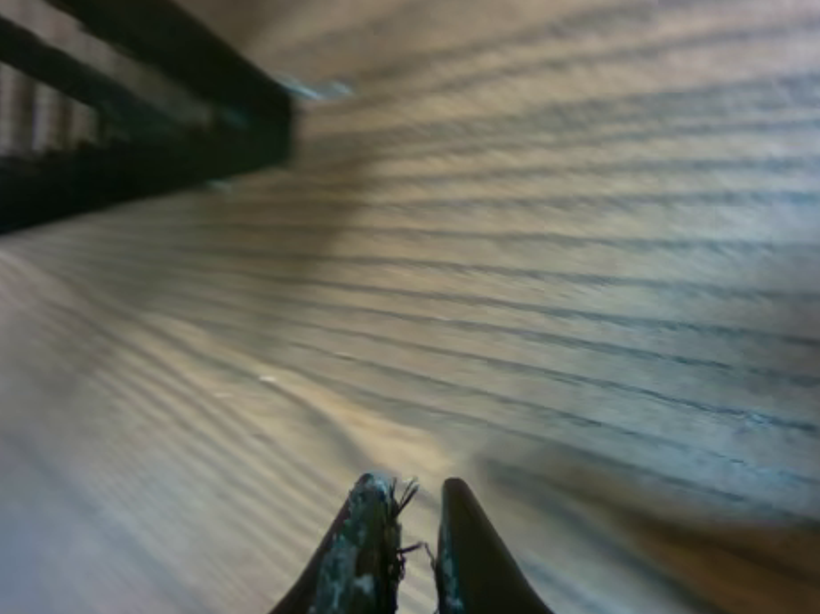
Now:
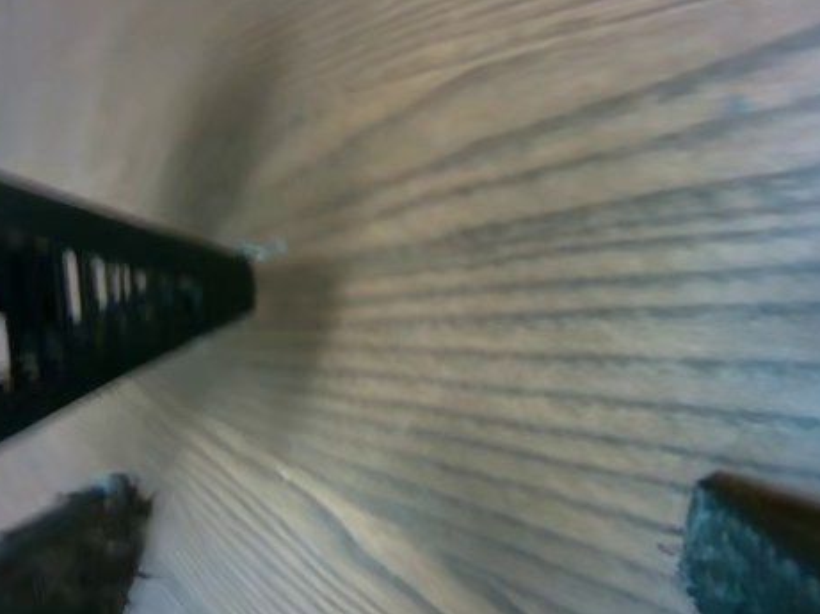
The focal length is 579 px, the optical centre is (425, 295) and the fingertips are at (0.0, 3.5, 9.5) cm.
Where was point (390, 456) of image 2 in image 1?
[418, 352]
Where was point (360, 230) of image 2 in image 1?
[408, 103]
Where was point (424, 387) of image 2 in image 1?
[475, 276]
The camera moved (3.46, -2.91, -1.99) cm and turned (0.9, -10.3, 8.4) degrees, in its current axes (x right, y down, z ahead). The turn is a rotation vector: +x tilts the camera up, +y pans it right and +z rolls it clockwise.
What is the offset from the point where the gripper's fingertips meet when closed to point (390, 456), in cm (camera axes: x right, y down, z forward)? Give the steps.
Same point in image 1: (418, 352)
Lens distortion: small
Corrected for the turn = (418, 352) rotated by (-0.9, 10.3, -8.4) degrees = (532, 355)
Parallax in x = 532 - 390 = 142 px
Pixels from centre = 532 - 425 = 107 px
Depth = (focal length * move right - pixels from centre * move ahead) / parallax = (579 * 3.46 - 107 * (-1.99)) / 142 = (2003.34 - (-212.93)) / 142 = 2216.27 / 142 = 15.6 cm
Right of the camera = (x - centre x) * depth / focal length = (390 - 425) * 15.6 / 579 = -0.9 cm
Down from the camera = (y - centre y) * depth / focal length = (456 - 295) * 15.6 / 579 = 4.3 cm
Offset = (right, down, depth) - fingertips = (-0.9, 4.3, 15.6) - (0.0, 3.5, 9.5) = (-0.9, 0.8, 6.1) cm
If I closed now, would that point be between the fingertips? no
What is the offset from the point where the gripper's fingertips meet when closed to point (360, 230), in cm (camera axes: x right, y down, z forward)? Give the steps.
Same point in image 1: (408, 103)
Lens distortion: small
Corrected for the turn = (408, 103) rotated by (-0.9, 10.3, -8.4) degrees = (485, 109)
Parallax in x = 485 - 360 = 125 px
Pixels from centre = 485 - 425 = 60 px
Depth = (focal length * move right - pixels from centre * move ahead) / parallax = (579 * 3.46 - 60 * (-1.99)) / 125 = (2003.34 - (-119.4)) / 125 = 2122.74 / 125 = 17.0 cm
Right of the camera = (x - centre x) * depth / focal length = (360 - 425) * 17.0 / 579 = -1.9 cm
Down from the camera = (y - centre y) * depth / focal length = (230 - 295) * 17.0 / 579 = -1.9 cm
Offset = (right, down, depth) - fingertips = (-1.9, -1.9, 17.0) - (0.0, 3.5, 9.5) = (-1.9, -5.4, 7.5) cm
If I closed now, would that point be between the fingertips? no
